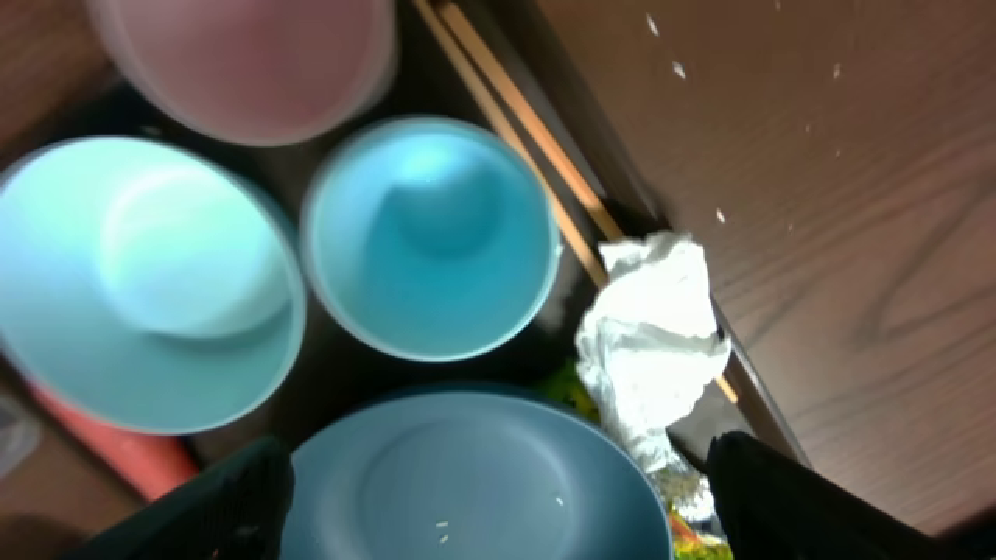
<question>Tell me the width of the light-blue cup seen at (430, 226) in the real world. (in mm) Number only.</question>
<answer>77</answer>
